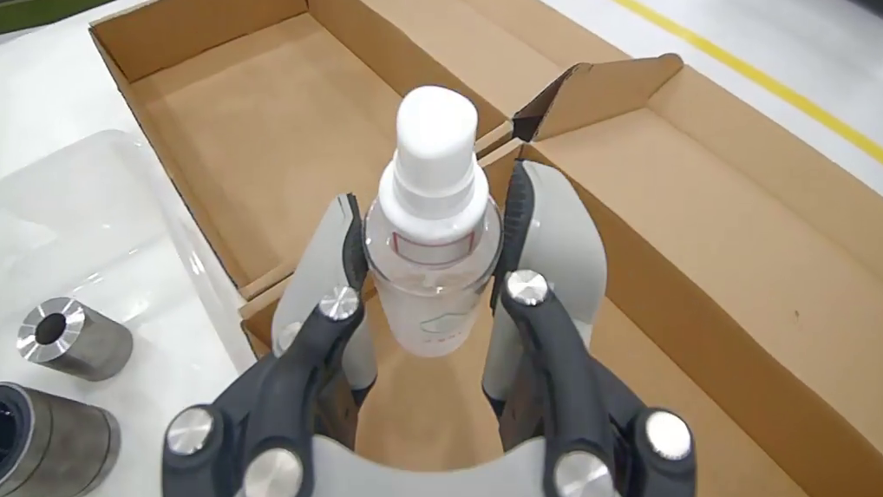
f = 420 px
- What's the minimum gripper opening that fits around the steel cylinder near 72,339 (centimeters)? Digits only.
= 4.1
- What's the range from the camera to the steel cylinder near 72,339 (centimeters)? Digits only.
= 21.9
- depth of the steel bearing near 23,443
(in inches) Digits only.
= 6.8
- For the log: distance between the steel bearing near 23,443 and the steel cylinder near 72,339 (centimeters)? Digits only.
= 5.9
